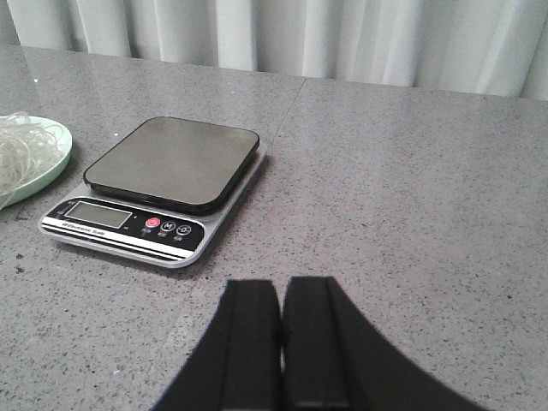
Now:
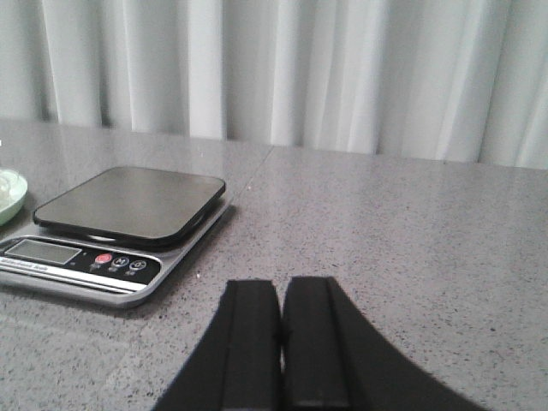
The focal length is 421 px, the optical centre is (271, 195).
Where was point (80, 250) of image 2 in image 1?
[131, 213]
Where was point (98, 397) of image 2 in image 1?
[162, 354]
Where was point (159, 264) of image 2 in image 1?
[203, 228]
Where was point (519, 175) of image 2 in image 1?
out of view
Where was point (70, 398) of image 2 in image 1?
[139, 354]
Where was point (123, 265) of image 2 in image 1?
[171, 229]
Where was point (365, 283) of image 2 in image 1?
[392, 245]
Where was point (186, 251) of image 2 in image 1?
[225, 213]
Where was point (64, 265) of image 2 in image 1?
[119, 230]
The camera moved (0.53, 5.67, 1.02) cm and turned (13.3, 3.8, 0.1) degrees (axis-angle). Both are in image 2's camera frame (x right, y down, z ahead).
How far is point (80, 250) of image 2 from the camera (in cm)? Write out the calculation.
In image 1: (131, 213)
Lens distortion: small
Corrected for the turn = (131, 213) rotated by (-13.3, -3.8, -0.1) degrees = (93, 316)
Disparity in y = 316 - 250 = 66 px
Pixels from centre = 316 - 195 = 121 px
Depth = (focal length * move down - pixels from centre * move ahead) / disparity = (421 * 5.67 - 121 * 1.02) / 66 = (2387.07 - 123.42) / 66 = 2263.65 / 66 = 34.3 cm
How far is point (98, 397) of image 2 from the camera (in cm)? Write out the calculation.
In image 1: (162, 354)
Lens distortion: small
Corrected for the turn = (162, 354) rotated by (-13.3, -3.8, -0.1) degrees = (116, 484)
Disparity in y = 484 - 397 = 87 px
Pixels from centre = 484 - 195 = 289 px
Depth = (focal length * move down - pixels from centre * move ahead) / disparity = (421 * 5.67 - 289 * 1.02) / 87 = (2387.07 - 294.78) / 87 = 2092.29 / 87 = 24.0 cm
